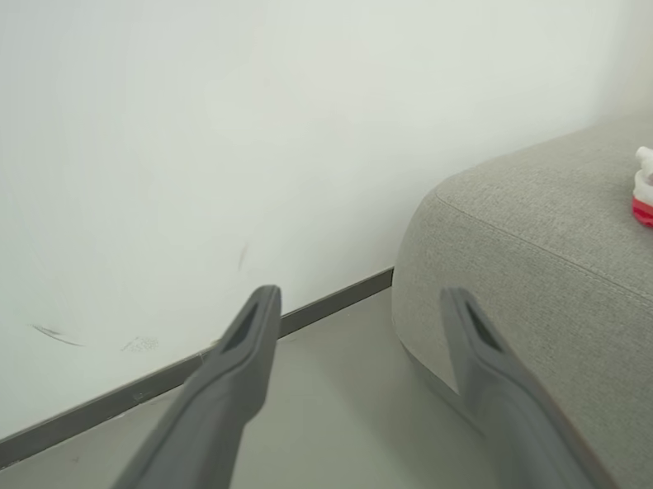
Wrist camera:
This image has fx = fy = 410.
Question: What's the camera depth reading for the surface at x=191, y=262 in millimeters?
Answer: 624 millimeters.

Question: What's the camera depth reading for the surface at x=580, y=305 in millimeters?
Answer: 329 millimeters.

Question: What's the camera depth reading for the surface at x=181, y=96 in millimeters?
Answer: 518 millimeters.

